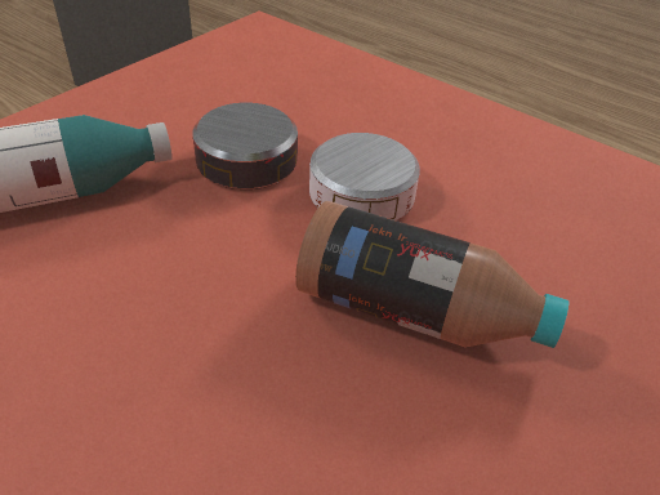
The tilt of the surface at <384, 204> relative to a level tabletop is 89°.
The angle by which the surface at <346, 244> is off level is 32°.
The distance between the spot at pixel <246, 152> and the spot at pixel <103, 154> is 4.1 in.
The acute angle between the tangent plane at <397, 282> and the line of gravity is 34°.
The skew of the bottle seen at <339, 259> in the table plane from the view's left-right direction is 22°.
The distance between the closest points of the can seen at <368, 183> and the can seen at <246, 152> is 0.8 in.
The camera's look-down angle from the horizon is 43°.
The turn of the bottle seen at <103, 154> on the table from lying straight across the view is 23°.
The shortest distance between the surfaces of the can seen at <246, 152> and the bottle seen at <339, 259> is 3.4 in.
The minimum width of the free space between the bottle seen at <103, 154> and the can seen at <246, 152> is 0.8 in.
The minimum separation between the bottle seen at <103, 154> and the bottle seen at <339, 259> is 5.7 in.
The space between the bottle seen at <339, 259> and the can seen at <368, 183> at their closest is 1.1 in.
